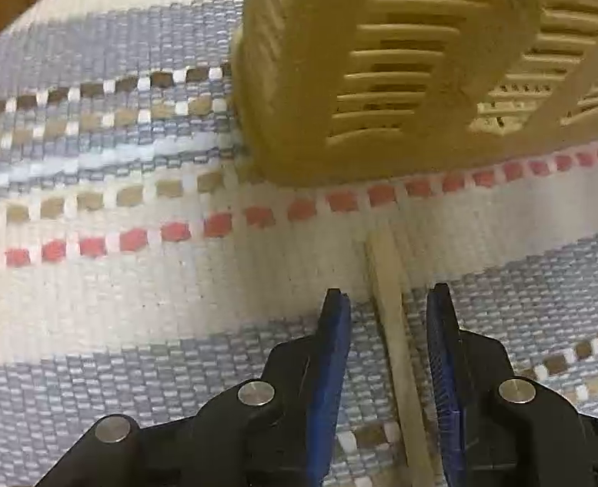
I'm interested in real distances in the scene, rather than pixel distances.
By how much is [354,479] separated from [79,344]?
3.38 inches

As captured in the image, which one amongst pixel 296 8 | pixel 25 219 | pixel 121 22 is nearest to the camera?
pixel 296 8

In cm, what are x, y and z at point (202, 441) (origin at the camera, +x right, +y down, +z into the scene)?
(-1.7, 3.3, 7.5)

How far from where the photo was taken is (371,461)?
0.403 ft

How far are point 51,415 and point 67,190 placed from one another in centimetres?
7.0

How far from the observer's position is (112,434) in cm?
7.7

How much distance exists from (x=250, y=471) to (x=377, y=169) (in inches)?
4.13

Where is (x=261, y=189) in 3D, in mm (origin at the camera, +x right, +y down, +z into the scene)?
(-12, -17, 149)

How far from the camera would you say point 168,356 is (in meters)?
0.128

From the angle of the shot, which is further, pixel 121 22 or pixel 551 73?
pixel 121 22

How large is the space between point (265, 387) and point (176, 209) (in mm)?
75

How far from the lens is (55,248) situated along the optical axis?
0.135m

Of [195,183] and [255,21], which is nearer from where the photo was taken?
[255,21]

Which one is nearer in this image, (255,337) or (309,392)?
(309,392)

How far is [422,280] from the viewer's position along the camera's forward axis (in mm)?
144

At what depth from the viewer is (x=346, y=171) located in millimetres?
148

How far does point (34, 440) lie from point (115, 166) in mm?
89

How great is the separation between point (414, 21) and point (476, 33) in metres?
0.017

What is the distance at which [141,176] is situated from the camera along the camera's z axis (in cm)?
14.6

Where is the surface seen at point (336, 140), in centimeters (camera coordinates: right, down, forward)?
(1.1, -2.9, 13.3)

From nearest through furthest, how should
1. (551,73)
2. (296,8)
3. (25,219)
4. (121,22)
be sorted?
1. (296,8)
2. (551,73)
3. (25,219)
4. (121,22)

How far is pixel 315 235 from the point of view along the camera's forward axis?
0.146 m

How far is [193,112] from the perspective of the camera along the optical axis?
0.510 ft
